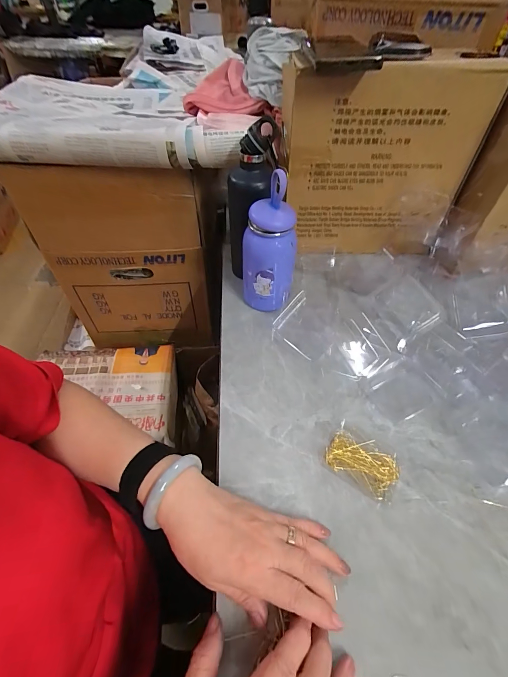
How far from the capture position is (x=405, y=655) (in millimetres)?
244

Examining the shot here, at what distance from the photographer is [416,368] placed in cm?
41.5

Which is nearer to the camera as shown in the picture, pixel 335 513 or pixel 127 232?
pixel 335 513

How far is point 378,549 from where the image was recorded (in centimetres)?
28.8

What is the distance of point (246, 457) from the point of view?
0.343 m

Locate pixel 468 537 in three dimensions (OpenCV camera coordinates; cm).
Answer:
(20.6, 19.0, 29.8)

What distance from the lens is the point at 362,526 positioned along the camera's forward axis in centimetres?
30.0

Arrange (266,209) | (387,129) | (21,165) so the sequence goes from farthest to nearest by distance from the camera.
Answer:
(21,165) → (387,129) → (266,209)

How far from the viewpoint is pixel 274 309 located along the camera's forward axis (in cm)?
48.4

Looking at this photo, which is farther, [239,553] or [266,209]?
[266,209]

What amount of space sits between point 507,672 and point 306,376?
0.299m

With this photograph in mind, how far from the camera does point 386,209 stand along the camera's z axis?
1.734 feet

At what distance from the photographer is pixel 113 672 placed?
27.5 centimetres

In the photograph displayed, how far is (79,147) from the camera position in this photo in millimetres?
439

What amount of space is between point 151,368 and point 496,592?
2.223 ft

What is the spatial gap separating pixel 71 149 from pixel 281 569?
565 millimetres

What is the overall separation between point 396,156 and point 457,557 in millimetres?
510

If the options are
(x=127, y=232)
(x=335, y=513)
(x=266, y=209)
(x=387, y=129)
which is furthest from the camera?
(x=127, y=232)

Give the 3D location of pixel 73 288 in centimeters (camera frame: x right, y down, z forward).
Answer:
(-40.0, -11.2, 68.7)

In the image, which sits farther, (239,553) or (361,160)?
(361,160)

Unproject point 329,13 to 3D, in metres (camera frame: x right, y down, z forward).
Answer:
(0.139, -0.598, 0.571)

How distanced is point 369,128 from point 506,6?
0.335 m

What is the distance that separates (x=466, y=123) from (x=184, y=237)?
1.565 feet
